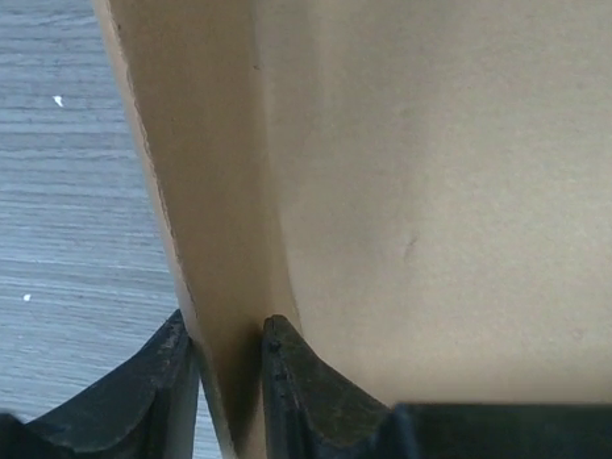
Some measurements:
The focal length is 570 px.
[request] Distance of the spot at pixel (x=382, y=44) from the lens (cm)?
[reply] around 14.6 centimetres
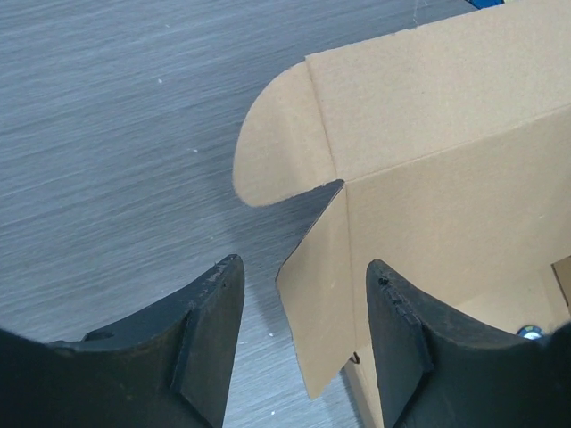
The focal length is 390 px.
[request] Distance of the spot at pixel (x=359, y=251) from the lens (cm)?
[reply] around 21.6 centimetres
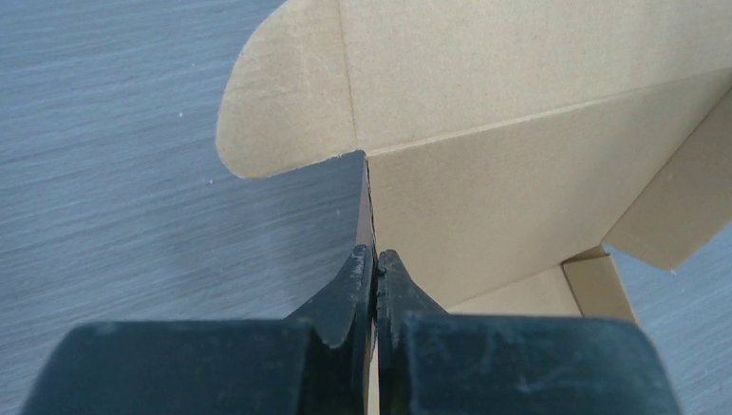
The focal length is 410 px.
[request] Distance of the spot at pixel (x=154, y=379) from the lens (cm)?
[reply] around 3.1 centimetres
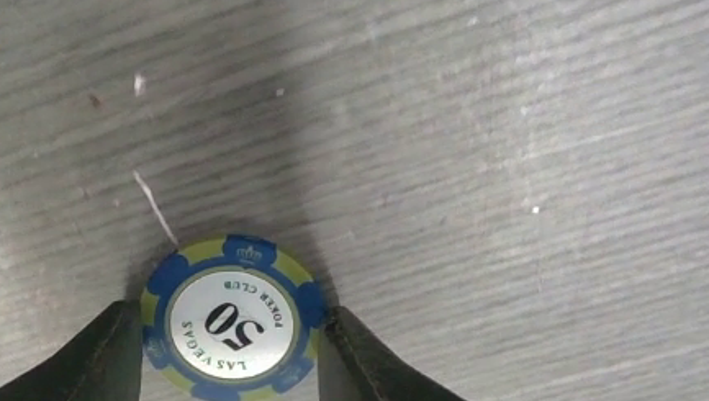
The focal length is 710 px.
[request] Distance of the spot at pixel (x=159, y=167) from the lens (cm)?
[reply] around 13.6 centimetres
